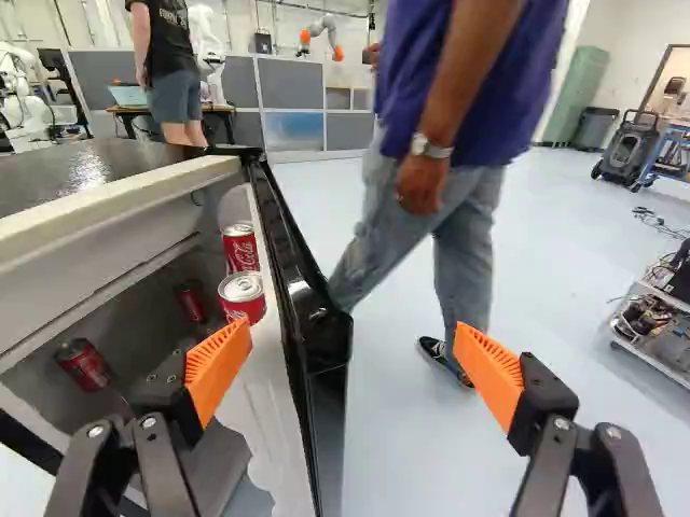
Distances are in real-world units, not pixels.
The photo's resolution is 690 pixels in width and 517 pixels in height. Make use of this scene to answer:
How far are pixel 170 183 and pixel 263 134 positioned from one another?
3598 millimetres

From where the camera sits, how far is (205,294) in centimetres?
70.2

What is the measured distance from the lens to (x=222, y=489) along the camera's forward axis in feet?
1.794

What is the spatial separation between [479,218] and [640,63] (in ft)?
23.687

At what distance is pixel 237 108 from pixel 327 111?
4.024 feet

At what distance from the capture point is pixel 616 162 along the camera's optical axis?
3.515m

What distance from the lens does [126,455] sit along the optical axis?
100 mm

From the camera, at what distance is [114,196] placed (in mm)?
288

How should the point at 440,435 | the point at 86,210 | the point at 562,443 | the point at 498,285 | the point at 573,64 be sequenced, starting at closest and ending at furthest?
the point at 562,443
the point at 86,210
the point at 440,435
the point at 498,285
the point at 573,64

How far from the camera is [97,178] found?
0.333 meters

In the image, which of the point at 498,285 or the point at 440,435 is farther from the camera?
the point at 498,285

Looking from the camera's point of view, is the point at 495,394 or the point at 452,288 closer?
the point at 495,394

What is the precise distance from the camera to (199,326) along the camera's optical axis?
672 mm

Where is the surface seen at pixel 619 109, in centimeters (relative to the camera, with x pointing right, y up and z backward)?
(521.5, 322.7, -492.2)

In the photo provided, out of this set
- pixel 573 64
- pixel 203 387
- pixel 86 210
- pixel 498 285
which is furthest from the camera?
pixel 573 64

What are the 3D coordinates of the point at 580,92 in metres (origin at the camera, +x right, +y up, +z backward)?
(4.579, 3.679, -5.123)

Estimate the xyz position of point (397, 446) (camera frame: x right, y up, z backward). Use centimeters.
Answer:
(12.5, -54.7, -79.9)

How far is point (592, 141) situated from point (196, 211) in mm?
7779

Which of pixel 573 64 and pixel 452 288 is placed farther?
pixel 573 64

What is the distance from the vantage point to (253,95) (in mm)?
3101

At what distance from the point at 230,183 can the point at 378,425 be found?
826mm

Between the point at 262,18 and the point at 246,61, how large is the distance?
4.184 m

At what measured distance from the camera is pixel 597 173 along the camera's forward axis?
3751 millimetres
